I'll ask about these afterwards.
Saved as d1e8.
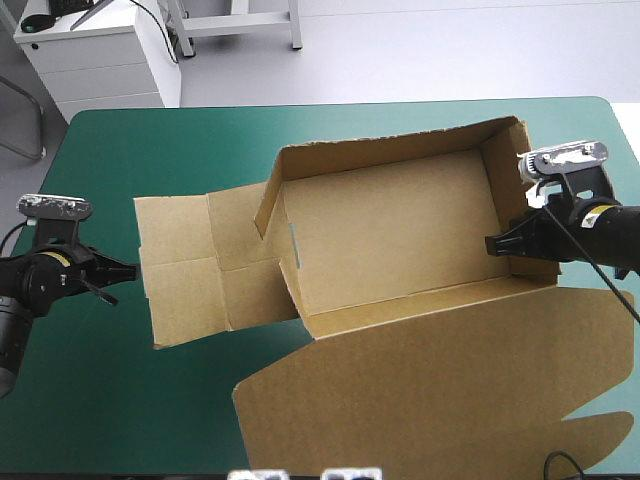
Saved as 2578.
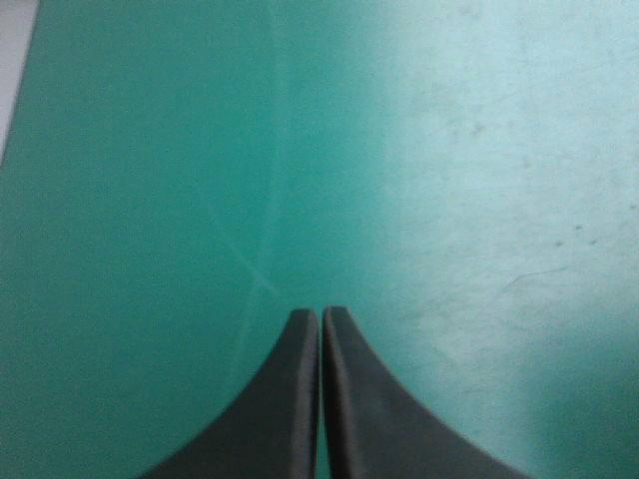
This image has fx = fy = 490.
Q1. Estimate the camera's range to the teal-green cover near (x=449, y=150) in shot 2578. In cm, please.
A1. Around 29.6 cm.

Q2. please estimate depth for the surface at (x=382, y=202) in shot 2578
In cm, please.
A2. Around 29.4 cm.

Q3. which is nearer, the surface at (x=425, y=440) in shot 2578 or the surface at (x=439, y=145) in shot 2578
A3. The surface at (x=425, y=440) in shot 2578.

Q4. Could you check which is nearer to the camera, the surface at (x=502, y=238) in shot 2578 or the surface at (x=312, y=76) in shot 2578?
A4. The surface at (x=502, y=238) in shot 2578.

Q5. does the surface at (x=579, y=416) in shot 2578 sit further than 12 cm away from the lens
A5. Yes.

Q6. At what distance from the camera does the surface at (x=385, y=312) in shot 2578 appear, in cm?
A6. Around 27.5 cm.

